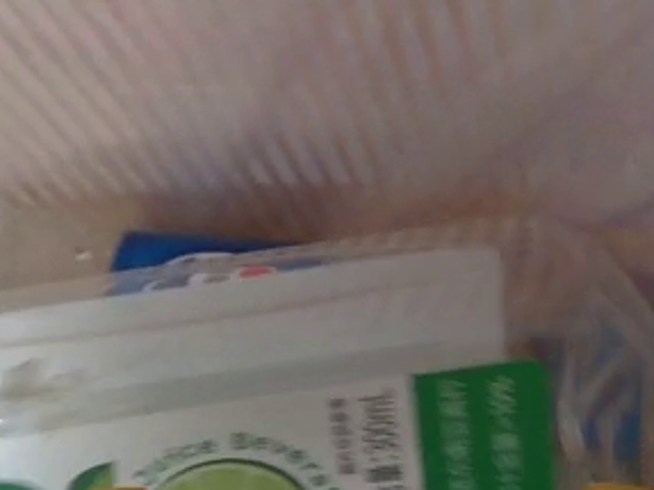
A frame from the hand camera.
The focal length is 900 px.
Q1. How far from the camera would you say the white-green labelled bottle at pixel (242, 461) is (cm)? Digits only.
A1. 12.8

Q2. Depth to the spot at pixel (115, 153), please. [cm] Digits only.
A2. 16.3

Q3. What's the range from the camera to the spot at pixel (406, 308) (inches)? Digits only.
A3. 5.0

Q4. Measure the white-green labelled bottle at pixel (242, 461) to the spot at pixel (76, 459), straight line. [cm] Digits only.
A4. 2.4

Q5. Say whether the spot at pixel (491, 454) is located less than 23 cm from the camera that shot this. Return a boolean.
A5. True

